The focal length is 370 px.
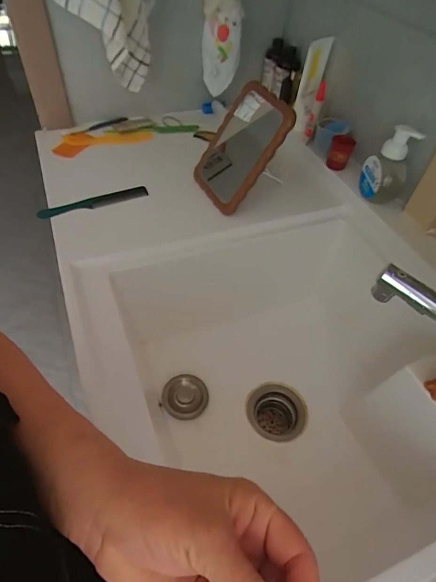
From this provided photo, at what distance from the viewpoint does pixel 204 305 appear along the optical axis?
72.9 cm

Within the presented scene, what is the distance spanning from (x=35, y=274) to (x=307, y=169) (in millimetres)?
1455

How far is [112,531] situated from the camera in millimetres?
191

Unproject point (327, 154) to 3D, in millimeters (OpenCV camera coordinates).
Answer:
(224, -279, 759)

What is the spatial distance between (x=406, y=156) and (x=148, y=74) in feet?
1.82

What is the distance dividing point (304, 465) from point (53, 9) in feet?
3.02

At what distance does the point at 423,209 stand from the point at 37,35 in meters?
0.81

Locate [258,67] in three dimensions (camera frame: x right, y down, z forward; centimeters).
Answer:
(9.4, -52.2, 86.5)

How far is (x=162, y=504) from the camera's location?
188 millimetres

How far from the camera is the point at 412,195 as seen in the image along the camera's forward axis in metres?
0.66

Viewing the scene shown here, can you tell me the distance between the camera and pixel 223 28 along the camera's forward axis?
815 mm

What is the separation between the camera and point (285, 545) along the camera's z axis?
0.20 m

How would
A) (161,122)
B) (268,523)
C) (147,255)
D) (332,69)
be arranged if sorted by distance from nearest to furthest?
1. (268,523)
2. (147,255)
3. (332,69)
4. (161,122)

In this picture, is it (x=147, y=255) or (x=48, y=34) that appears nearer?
(x=147, y=255)

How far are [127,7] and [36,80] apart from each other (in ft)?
0.87

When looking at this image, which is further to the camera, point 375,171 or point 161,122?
point 161,122

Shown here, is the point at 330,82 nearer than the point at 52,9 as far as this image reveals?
No

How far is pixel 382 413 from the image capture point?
22.90 inches

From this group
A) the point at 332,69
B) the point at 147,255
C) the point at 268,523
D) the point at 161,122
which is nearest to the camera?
the point at 268,523

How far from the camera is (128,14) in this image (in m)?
0.70

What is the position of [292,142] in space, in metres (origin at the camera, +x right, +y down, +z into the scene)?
(0.170, -0.340, 0.847)

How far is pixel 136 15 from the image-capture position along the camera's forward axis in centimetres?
68.2

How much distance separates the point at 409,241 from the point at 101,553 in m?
0.68
